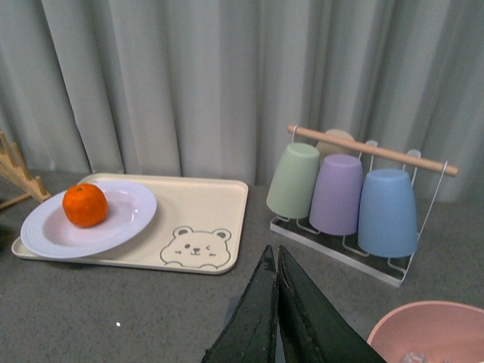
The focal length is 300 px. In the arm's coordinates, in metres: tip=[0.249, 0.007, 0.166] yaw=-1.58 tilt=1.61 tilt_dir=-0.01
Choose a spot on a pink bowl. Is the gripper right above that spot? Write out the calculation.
Pink bowl: at (442, 330)
Spot straight below the gripper: below the image
Error right in the image ≈ 0.188 m
Error up in the image ≈ 0.119 m
Image right, in the arm's axes = (cos(yaw), sin(yaw)) = (cos(-1.58), sin(-1.58)) = (-0.009, -1.000)
Image up, in the arm's axes = (-sin(yaw), cos(yaw)) = (1.000, -0.009)
Move = error right × image right + error up × image up = 0.188 × (-0.009, -1.000) + 0.119 × (1.000, -0.009) = (0.117, -0.189) m
Target = tip + move = (0.249, 0.007) + (0.117, -0.189) = (0.366, -0.182) m
Distance to move = √(0.117² + (-0.189)²) = 0.222 m
Lined up (within 0.02 m)? 0.222 ≥ 0.02, so no
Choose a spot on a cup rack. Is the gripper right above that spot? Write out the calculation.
Cup rack: at (390, 271)
Spot straight below the gripper: below the image
Error right in the image ≈ 0.208 m
Error up in the image ≈ 0.259 m
Image right, in the arm's axes = (cos(yaw), sin(yaw)) = (cos(-1.58), sin(-1.58)) = (-0.009, -1.000)
Image up, in the arm's axes = (-sin(yaw), cos(yaw)) = (1.000, -0.009)
Move = error right × image right + error up × image up = 0.208 × (-0.009, -1.000) + 0.259 × (1.000, -0.009) = (0.257, -0.210) m
Target = tip + move = (0.249, 0.007) + (0.257, -0.210) = (0.506, -0.203) m
Distance to move = √(0.257² + (-0.210)²) = 0.332 m
Lined up (within 0.02 m)? 0.332 ≥ 0.02, so no
